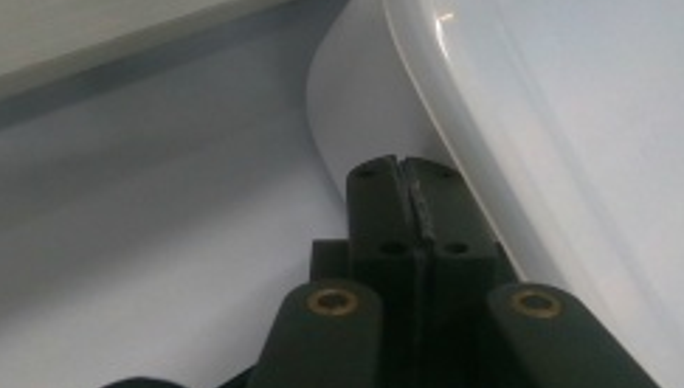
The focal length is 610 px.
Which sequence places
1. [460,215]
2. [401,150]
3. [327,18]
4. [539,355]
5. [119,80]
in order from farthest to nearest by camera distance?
[327,18]
[119,80]
[401,150]
[460,215]
[539,355]

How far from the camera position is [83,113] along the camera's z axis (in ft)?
0.424

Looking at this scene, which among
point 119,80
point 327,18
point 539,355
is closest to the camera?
point 539,355

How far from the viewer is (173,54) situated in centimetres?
14.0

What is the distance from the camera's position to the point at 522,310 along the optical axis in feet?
0.244

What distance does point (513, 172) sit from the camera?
92mm

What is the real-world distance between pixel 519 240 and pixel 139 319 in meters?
0.077

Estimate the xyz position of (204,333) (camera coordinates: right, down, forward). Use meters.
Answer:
(-0.029, 0.029, 0.127)

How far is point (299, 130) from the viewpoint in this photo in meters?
0.147

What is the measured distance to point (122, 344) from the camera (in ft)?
0.397

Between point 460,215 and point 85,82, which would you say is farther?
point 85,82

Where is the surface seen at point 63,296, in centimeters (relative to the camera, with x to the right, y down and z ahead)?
(-5.4, 2.0, 11.9)

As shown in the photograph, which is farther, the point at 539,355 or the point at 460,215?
the point at 460,215

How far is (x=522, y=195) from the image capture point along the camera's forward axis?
0.301 feet

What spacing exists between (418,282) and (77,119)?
3.31 inches

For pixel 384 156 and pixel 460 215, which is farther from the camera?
pixel 384 156

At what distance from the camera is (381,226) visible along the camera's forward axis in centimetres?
9.0

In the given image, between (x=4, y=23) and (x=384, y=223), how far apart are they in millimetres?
82

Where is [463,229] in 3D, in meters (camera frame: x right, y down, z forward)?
(0.017, 0.005, 0.087)

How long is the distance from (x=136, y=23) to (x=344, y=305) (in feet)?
0.264

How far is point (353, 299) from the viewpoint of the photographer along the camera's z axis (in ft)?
0.252

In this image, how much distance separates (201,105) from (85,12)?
30 mm

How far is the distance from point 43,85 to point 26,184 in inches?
0.83
